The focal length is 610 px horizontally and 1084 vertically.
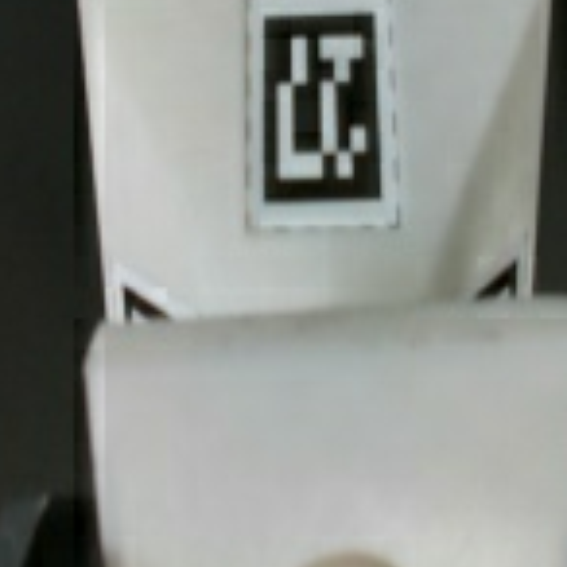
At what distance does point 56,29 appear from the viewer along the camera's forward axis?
122 millimetres

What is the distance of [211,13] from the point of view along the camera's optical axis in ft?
0.346

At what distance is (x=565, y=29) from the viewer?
122 millimetres

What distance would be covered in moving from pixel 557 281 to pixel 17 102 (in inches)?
4.59

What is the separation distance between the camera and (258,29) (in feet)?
0.347

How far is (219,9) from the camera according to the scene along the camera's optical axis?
0.105 m

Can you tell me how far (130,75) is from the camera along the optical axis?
10.7cm

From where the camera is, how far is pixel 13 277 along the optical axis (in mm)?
134

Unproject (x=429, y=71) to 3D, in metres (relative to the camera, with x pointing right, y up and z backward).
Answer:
(0.026, 0.021, -0.106)

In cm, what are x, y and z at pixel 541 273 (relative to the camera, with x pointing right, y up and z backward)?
(5.7, 0.1, -13.4)

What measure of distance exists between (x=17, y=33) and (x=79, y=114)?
0.047 feet

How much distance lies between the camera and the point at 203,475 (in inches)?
3.46

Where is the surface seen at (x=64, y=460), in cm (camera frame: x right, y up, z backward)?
(-5.1, -2.3, -14.5)

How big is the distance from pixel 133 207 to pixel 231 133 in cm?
1.9

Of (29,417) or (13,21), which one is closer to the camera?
(13,21)

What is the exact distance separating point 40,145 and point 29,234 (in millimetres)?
12

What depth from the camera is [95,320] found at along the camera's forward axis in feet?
0.447

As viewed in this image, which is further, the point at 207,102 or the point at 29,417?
the point at 29,417

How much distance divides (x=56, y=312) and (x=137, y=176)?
38mm

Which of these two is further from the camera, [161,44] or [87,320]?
[87,320]
